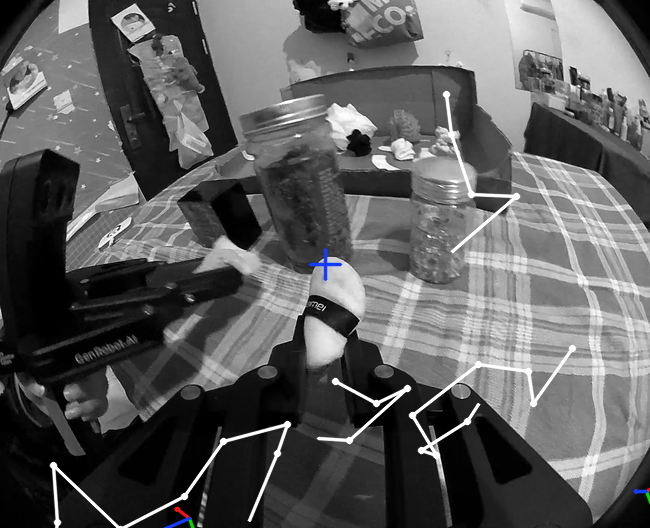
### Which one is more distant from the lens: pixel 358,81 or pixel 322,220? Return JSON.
{"result": "pixel 358,81"}

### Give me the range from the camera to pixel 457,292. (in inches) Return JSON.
{"result_in": 6.0}

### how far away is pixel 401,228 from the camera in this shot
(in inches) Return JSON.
{"result_in": 8.4}

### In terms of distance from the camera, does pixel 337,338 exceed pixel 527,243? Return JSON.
{"result": false}

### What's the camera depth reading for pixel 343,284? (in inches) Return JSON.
{"result_in": 4.0}

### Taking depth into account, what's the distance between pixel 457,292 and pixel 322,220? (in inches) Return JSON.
{"result_in": 4.1}

